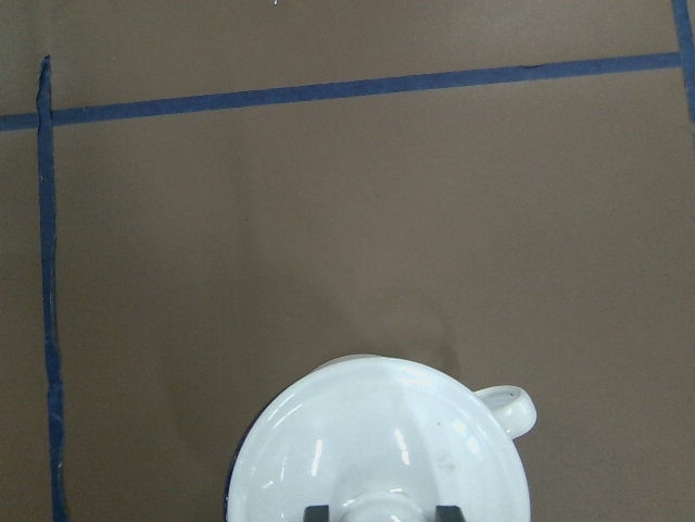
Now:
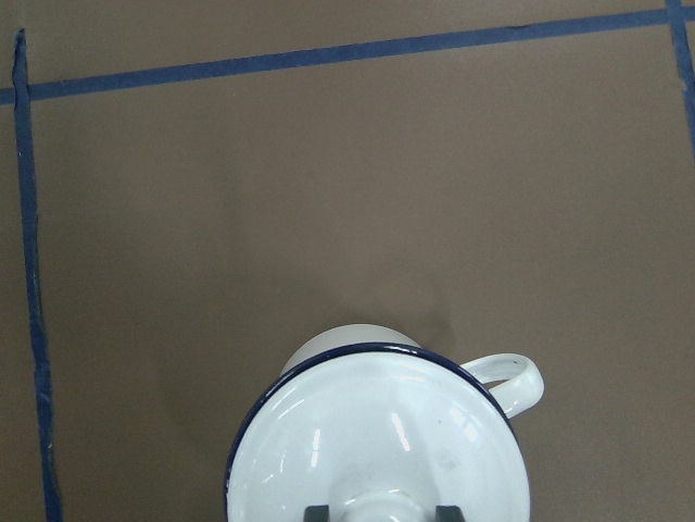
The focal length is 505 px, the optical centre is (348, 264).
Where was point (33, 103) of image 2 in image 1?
[55, 128]
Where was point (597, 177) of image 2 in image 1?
[606, 217]
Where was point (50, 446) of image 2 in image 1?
[60, 465]
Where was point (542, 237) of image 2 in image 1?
[550, 274]
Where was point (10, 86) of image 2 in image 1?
[34, 111]
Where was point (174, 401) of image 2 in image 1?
[182, 425]
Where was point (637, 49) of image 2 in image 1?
[649, 91]
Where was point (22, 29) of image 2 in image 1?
[47, 56]
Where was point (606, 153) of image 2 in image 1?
[615, 193]
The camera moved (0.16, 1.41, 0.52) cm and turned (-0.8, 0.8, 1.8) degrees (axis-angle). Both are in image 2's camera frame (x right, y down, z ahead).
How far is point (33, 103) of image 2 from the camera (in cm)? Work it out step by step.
Same point in image 1: (55, 128)
Lens distortion: small
Without the rotation = (55, 128) rotated by (0.8, -0.8, -1.8) degrees = (40, 129)
Shift in y = 129 − 103 = 26 px
Pixels from centre = 129 − 264 = -135 px
Depth = (focal length × move down − pixels from centre × move ahead) ÷ shift = (505 × 1.41 − (-135) × 0.52) ÷ 26 = (712.05 − (-70.2)) ÷ 26 = 782.25 ÷ 26 = 30.1 cm
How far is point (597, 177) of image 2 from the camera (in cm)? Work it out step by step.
Same point in image 1: (606, 217)
Lens distortion: small
Without the rotation = (606, 217) rotated by (0.8, -0.8, -1.8) degrees = (596, 202)
Shift in y = 202 − 177 = 25 px
Pixels from centre = 202 − 264 = -62 px
Depth = (focal length × move down − pixels from centre × move ahead) ÷ shift = (505 × 1.41 − (-62) × 0.52) ÷ 25 = (712.05 − (-32.24)) ÷ 25 = 744.29 ÷ 25 = 29.8 cm
